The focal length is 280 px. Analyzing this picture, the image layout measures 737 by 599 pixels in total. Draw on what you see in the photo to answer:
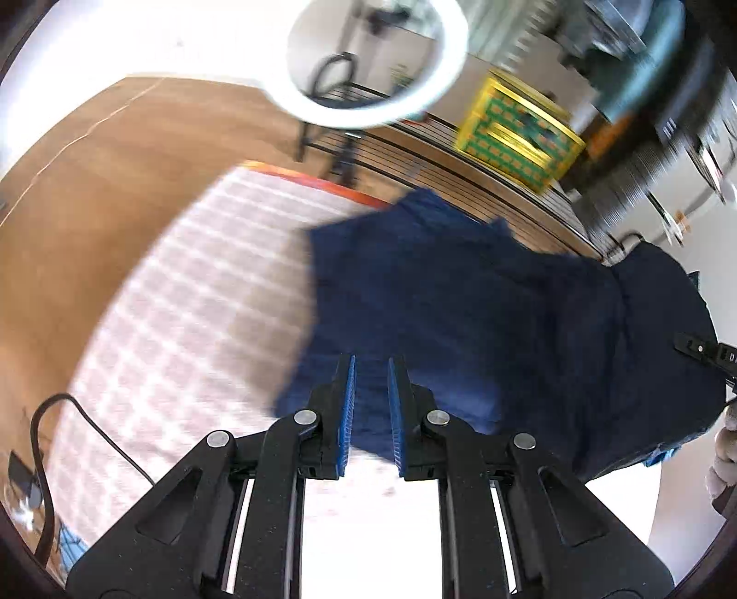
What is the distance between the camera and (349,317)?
0.296m

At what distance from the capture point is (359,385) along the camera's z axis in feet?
0.863

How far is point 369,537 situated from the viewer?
207mm

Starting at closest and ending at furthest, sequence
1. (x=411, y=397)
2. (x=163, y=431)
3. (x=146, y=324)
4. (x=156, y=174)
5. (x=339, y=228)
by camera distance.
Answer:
(x=411, y=397) < (x=163, y=431) < (x=146, y=324) < (x=339, y=228) < (x=156, y=174)

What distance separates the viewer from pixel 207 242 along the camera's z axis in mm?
336

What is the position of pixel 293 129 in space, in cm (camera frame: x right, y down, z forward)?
(-31.2, -68.6, 102.0)

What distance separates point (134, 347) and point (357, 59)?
1061 millimetres

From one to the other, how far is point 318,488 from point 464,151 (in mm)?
886

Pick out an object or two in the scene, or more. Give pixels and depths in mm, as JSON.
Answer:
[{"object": "large navy padded jacket", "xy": [484, 314], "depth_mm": 343}, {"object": "checked mat", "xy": [194, 295], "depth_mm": 296}]

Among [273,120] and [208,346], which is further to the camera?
[273,120]

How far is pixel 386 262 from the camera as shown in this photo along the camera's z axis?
0.346m

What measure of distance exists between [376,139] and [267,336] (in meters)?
1.028

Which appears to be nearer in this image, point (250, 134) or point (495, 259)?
point (495, 259)

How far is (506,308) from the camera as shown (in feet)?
1.169

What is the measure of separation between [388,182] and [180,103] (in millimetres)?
1182

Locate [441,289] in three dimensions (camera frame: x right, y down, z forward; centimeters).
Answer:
(8.9, -0.6, 34.6)

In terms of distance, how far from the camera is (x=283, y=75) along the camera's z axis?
254 millimetres

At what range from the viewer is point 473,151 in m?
0.750
